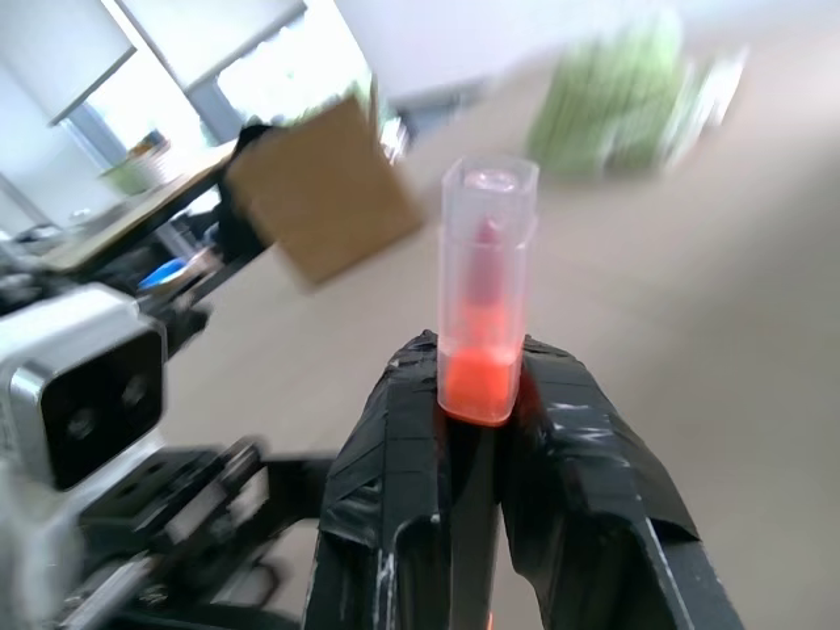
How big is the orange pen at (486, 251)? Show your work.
Actual span ≈ 3.4 cm
Opposite edges: (478, 422), (491, 158)
Apparent span = √((491 − 478)² + (422 − 158)²) = 264 px
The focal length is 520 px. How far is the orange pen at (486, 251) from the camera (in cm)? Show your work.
Distance = focal length × actual span ÷ apparent span = 520 × 3.4 ÷ 264 = 6.7 cm
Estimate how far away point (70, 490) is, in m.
0.143
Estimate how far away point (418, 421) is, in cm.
6.5
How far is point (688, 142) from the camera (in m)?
0.393
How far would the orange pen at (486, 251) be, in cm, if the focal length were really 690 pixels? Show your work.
Distance = focal length × actual span ÷ apparent span = 690 × 3.4 ÷ 264 = 8.9 cm
